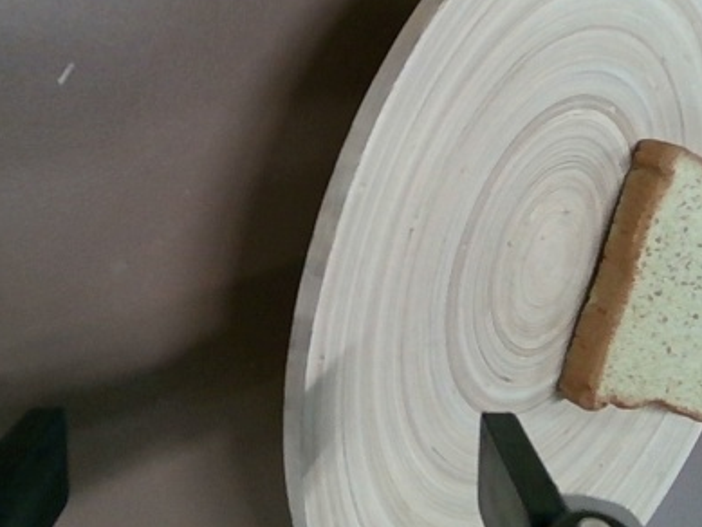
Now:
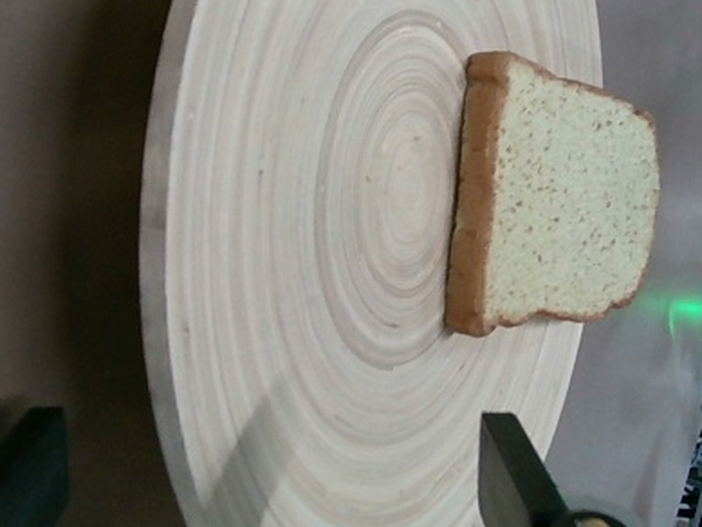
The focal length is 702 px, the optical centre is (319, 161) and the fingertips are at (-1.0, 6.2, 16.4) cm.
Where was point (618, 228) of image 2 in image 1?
out of view
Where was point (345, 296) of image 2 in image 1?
[465, 345]
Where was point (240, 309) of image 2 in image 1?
[369, 343]
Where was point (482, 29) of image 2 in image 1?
[658, 117]
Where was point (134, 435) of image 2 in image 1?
[262, 429]
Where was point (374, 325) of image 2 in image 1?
[487, 375]
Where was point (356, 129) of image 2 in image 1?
[508, 197]
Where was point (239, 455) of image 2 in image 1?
[342, 464]
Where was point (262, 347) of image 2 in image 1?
[381, 376]
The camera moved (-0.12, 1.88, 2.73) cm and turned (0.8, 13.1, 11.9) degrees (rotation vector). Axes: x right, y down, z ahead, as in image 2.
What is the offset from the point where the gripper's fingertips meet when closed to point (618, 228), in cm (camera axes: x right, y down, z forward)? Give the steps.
Same point in image 1: out of view, so can't triangulate
Depth by eye ≈ 33.9 cm
Right of the camera = (x − centre x) × depth ÷ focal length = (618 − 319) × 33.9 ÷ 702 = 14.4 cm
Down from the camera = (y − centre y) × depth ÷ focal length = (228 − 161) × 33.9 ÷ 702 = 3.2 cm
From the fingertips = (right, down, depth) − fingertips = (14.4, 3.2, 33.9) − (-1.0, 6.2, 16.4) = (15.4, -3.0, 17.5) cm
Is that point where the fingertips would close? no
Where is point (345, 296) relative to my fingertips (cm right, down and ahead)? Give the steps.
Same point in image 1: (465, 345)
Lens distortion: small
Corrected for the turn = (465, 345) rotated by (-0.8, -13.1, -11.9) degrees = (339, 334)
Disparity in y = 334 − 296 = 38 px
Pixels from centre = 334 − 161 = 173 px
Depth = (focal length × move down − pixels from centre × move ahead) ÷ disparity = (702 × 1.88 − 173 × 2.73) ÷ 38 = (1319.76 − 472.29) ÷ 38 = 847.47 ÷ 38 = 22.3 cm
Right of the camera = (x − centre x) × depth ÷ focal length = (345 − 319) × 22.3 ÷ 702 = 0.8 cm
Down from the camera = (y − centre y) × depth ÷ focal length = (296 − 161) × 22.3 ÷ 702 = 4.3 cm
From the fingertips = (right, down, depth) − fingertips = (0.8, 4.3, 22.3) − (-1.0, 6.2, 16.4) = (1.8, -1.9, 5.9) cm
Is that point where the fingertips would close? no
